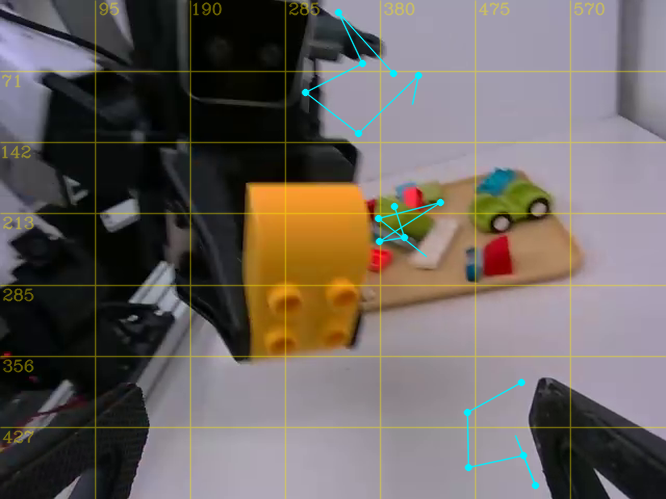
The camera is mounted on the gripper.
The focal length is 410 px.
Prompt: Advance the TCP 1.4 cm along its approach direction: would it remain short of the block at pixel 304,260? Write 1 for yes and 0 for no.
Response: 1

